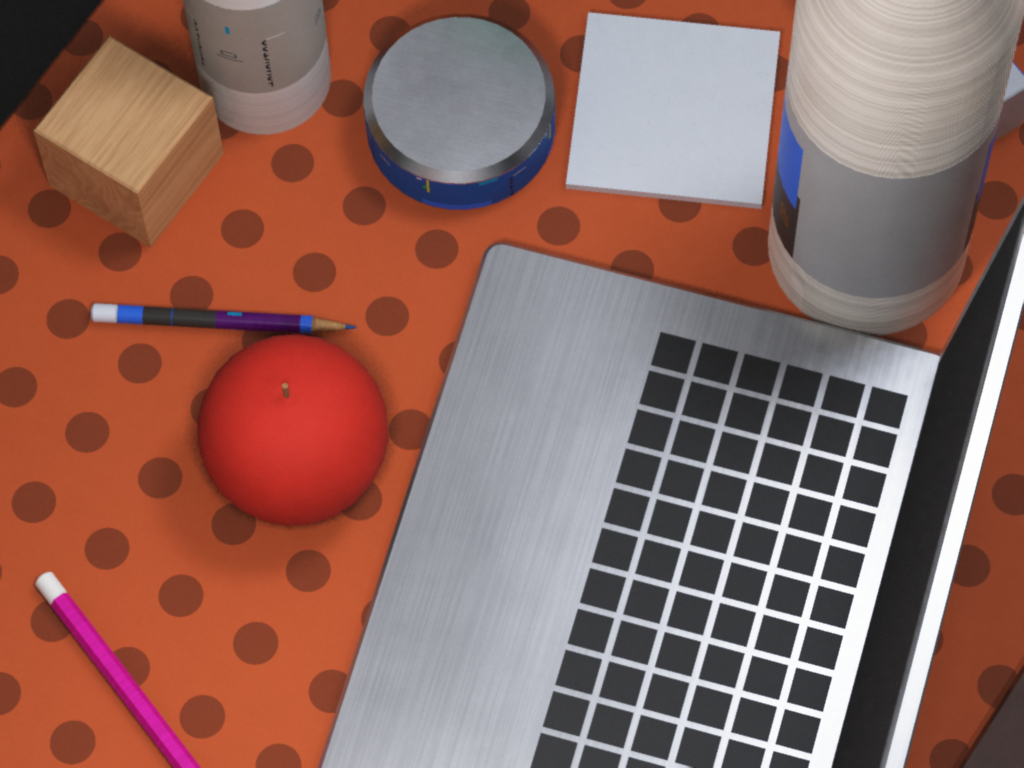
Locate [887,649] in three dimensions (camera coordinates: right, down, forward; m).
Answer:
(0.146, 0.104, 1.413)

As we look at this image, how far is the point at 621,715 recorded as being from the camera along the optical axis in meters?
1.513

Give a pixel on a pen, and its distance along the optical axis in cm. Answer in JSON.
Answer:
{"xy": [213, 319], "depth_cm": 159.3}

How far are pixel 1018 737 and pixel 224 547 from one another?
0.788 m

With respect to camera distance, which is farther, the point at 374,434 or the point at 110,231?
the point at 110,231

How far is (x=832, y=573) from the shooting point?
5.041ft

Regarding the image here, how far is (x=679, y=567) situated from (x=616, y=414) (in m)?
0.075

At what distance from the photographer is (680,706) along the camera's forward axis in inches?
59.62

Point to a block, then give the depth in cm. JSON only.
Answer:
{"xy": [129, 141], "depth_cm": 157.4}

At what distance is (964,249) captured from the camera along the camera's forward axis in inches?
61.55

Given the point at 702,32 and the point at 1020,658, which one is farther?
the point at 702,32

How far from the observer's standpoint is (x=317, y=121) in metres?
1.640

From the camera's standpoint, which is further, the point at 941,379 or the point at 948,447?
the point at 941,379

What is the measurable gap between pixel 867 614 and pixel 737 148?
23.0 cm

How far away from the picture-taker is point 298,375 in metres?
1.510

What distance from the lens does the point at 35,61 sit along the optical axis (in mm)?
2311

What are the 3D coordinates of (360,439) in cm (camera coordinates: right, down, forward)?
(-6.3, 2.3, 151.3)

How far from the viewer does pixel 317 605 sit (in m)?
1.548

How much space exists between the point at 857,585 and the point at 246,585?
0.261 meters
